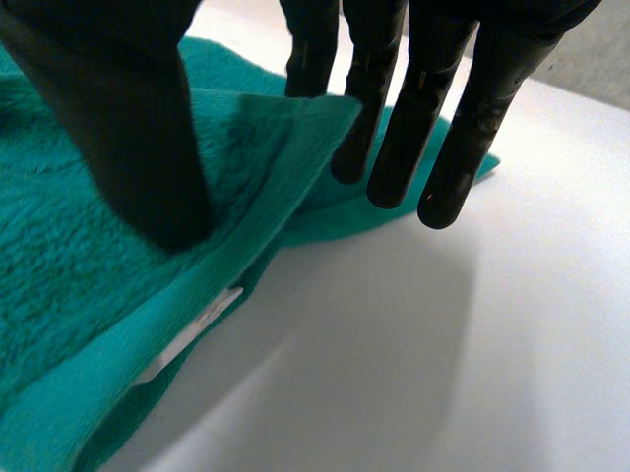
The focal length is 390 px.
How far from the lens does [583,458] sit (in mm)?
126

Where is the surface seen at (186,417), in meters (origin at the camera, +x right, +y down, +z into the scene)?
(-0.039, 0.057, 0.119)

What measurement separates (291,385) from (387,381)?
3.4 cm

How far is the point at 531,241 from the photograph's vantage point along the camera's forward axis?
0.21m

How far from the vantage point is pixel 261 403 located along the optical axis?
0.411 feet

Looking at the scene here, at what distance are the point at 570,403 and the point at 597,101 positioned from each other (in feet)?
1.50

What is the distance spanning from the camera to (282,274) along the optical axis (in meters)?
0.16

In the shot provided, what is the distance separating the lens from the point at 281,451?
11.5cm

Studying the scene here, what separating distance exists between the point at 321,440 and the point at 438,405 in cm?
4.2

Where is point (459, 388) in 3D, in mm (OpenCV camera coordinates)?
(52, 55, 137)

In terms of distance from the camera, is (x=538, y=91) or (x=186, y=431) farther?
(x=538, y=91)

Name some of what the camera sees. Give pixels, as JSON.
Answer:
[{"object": "towel", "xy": [80, 296]}, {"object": "white label", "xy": [173, 350]}]

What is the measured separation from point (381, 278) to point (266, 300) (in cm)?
5.2

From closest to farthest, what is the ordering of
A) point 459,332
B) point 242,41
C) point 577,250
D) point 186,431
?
1. point 186,431
2. point 459,332
3. point 577,250
4. point 242,41

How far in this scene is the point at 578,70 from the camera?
18.12 inches

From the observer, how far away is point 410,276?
0.17 m

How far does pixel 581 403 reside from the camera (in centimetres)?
14.1

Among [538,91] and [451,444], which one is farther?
[538,91]
